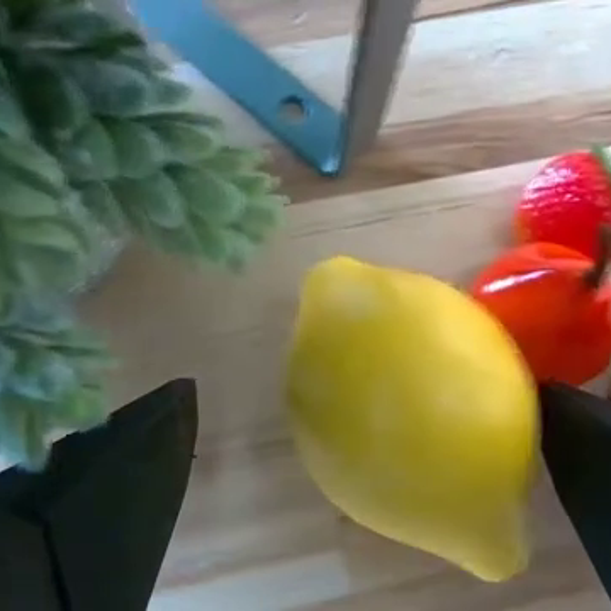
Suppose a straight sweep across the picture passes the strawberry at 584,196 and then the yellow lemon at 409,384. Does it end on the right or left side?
left

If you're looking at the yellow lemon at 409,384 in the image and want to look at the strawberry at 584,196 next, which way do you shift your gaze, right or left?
right

